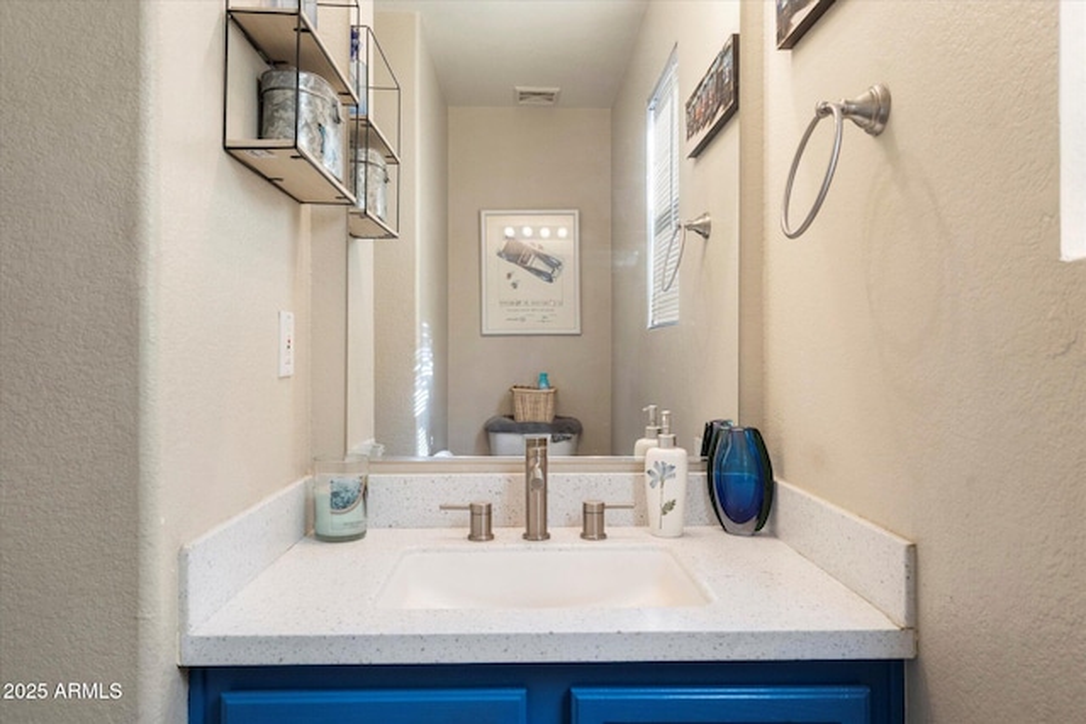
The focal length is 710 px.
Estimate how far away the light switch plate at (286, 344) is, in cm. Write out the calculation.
Endpoints: (286, 311), (286, 377)
Real size ≈ 11.3 cm
Apparent size = 377 − 311 = 66 px
Depth = focal length × real size ÷ apparent size = 710 × 11.3 ÷ 66 = 121.6 cm
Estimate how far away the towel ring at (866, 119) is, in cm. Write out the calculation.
Endpoints: (887, 86), (780, 227)
Real size ≈ 23.3 cm
Apparent size = √((887 − 780)² + (227 − 86)²) = 177 px
Depth = focal length × real size ÷ apparent size = 710 × 23.3 ÷ 177 = 93.5 cm
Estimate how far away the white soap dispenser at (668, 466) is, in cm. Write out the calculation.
Endpoints: (666, 410), (666, 537)
Real size ≈ 23.0 cm
Apparent size = 537 − 410 = 127 px
Depth = focal length × real size ÷ apparent size = 710 × 23.0 ÷ 127 = 128.6 cm
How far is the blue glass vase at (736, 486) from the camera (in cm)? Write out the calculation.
Endpoints: (740, 425), (740, 535)
Real size ≈ 19.9 cm
Apparent size = 535 − 425 = 110 px
Depth = focal length × real size ÷ apparent size = 710 × 19.9 ÷ 110 = 128.4 cm
